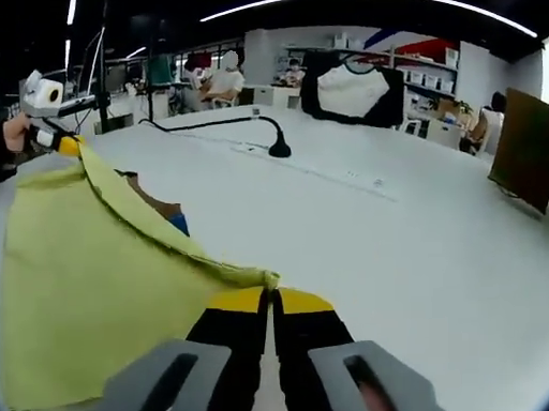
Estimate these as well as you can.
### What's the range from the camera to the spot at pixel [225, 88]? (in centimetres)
The spot at pixel [225, 88] sits about 219.5 cm away.

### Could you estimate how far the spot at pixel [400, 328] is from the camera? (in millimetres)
The camera is 115 mm from the spot at pixel [400, 328].

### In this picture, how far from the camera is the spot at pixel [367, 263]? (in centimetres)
16.8 cm or so.

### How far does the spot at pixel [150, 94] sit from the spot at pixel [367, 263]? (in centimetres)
That's roughly 200.4 cm.

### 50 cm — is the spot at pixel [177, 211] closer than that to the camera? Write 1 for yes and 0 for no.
1

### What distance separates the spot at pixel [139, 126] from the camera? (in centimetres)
Roughly 57.2 cm.

